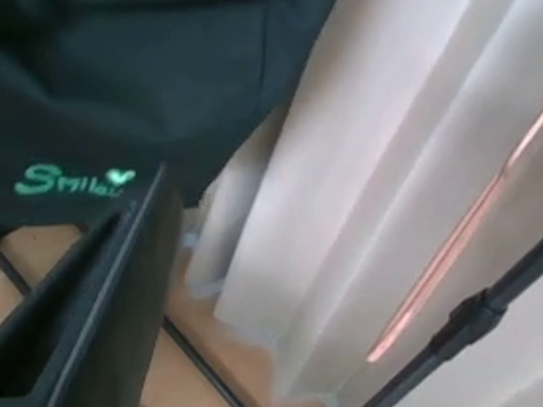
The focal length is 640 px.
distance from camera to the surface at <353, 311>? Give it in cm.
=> It's about 100.2 cm away.
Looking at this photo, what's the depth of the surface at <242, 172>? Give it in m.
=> Roughly 1.098 m from the viewpoint.
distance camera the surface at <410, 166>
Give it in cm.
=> About 75.7 cm from the camera.
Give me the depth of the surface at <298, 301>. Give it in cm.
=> Looks like 120.1 cm.
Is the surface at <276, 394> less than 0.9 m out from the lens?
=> No.
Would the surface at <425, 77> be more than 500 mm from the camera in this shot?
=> Yes.
